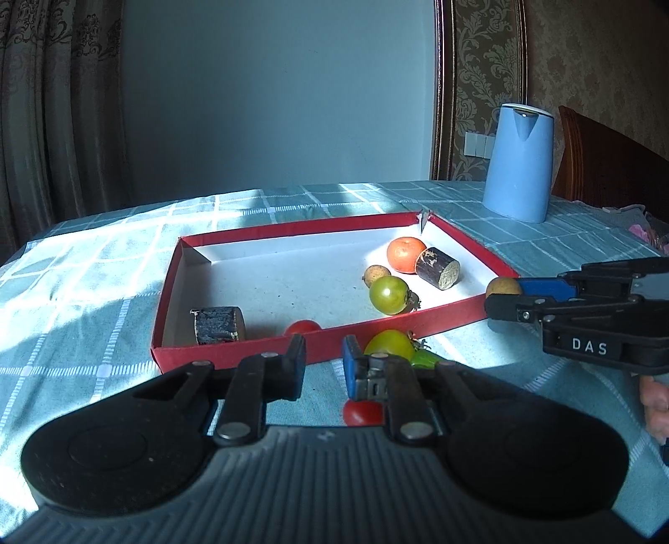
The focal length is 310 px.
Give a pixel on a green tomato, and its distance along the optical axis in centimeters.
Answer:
(389, 294), 24.9 centimeters

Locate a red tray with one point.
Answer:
(234, 356)

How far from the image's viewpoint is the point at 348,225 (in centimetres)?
38.2

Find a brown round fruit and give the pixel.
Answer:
(503, 287)

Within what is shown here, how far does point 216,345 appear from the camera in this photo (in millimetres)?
176

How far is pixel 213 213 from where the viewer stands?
0.489 meters

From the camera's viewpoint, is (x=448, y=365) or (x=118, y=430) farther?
(x=448, y=365)

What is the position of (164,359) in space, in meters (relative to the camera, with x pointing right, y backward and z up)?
(-0.102, -0.171, -0.059)

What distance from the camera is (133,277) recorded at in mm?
304

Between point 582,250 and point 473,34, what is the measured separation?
3.022ft

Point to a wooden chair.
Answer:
[606,159]

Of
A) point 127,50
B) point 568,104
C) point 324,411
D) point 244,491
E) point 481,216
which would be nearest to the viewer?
point 244,491

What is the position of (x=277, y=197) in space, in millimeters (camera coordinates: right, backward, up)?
(-95, -580, 129)

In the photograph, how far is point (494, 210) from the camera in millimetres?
562

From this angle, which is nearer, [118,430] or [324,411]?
[118,430]

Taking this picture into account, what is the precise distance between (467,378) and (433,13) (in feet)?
4.016

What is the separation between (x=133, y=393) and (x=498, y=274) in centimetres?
32.1

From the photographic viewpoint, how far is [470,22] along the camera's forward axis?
0.788 metres

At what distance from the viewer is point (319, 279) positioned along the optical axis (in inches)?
12.24

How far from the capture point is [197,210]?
20.11 inches

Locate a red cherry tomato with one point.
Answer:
(363, 412)

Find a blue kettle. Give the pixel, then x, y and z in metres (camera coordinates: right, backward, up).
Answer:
(519, 161), at (0.369, -0.493, 0.199)

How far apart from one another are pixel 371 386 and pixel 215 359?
119 millimetres
